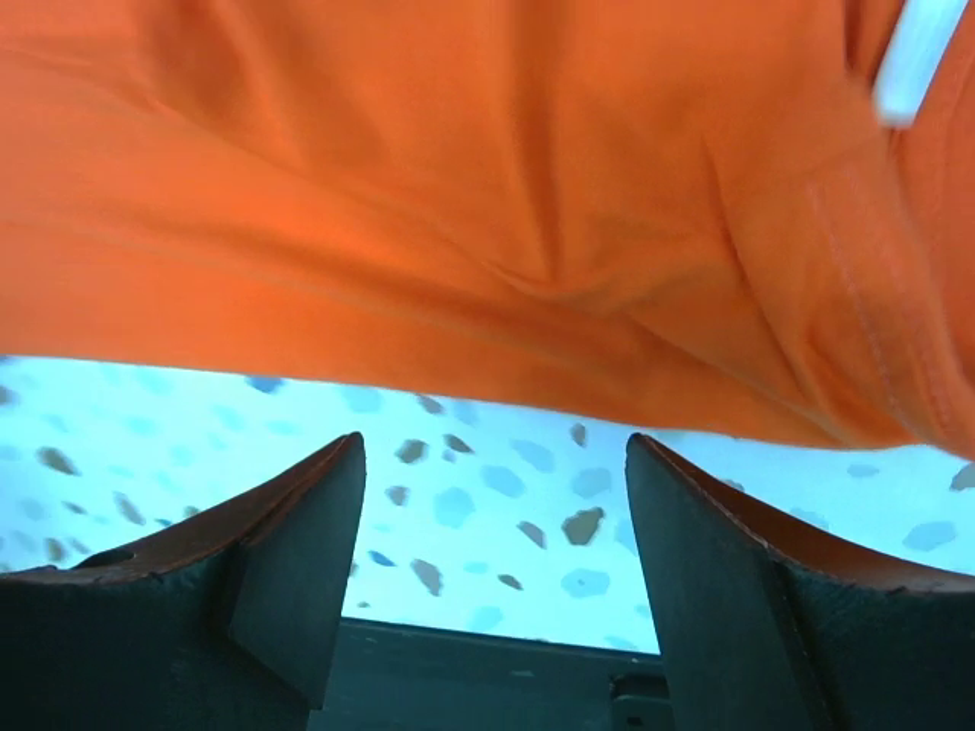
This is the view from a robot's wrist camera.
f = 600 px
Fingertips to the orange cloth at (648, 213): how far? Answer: I'd put it at 74 millimetres.
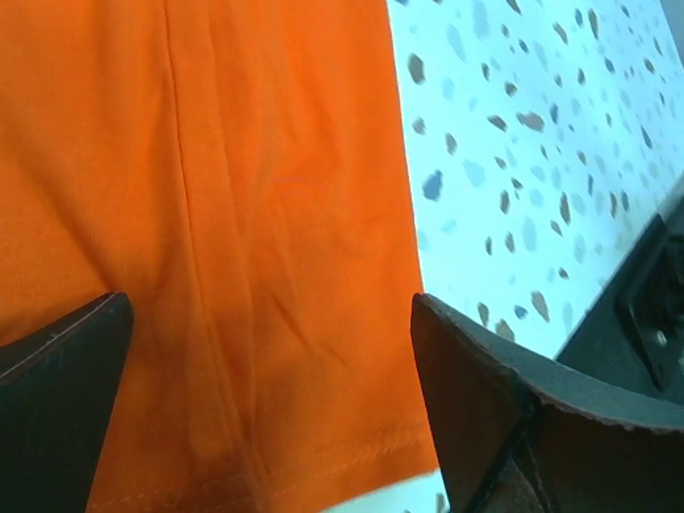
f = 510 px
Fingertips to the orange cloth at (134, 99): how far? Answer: I'd put it at 77 millimetres.
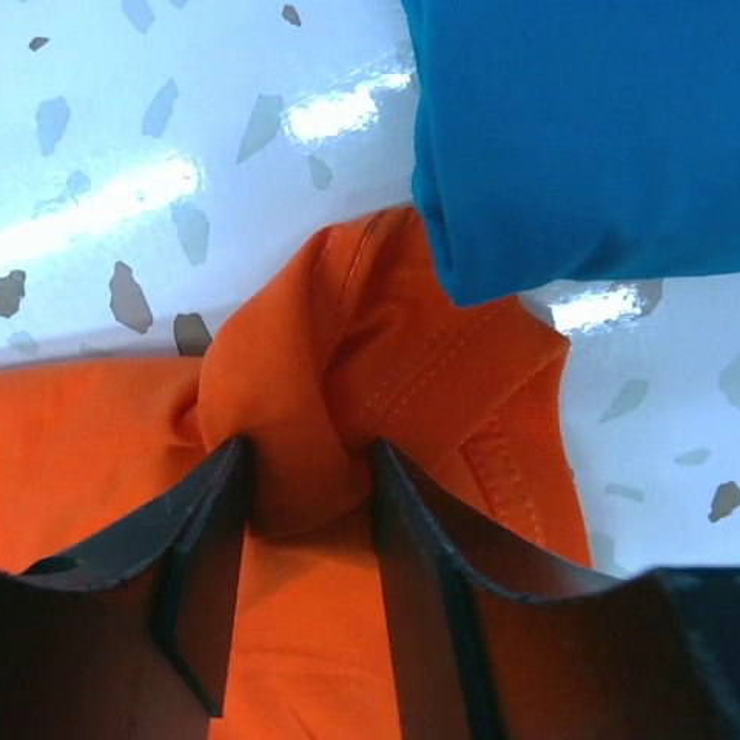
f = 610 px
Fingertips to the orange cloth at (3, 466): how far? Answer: I'd put it at 103 millimetres.
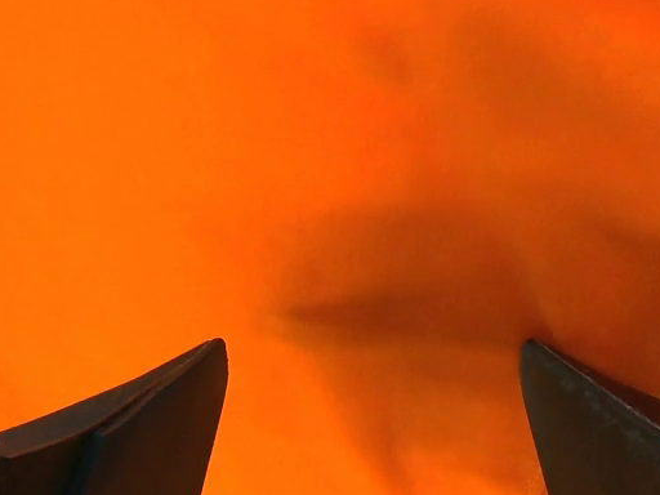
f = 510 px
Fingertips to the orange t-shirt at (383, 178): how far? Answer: I'd put it at 50 millimetres.
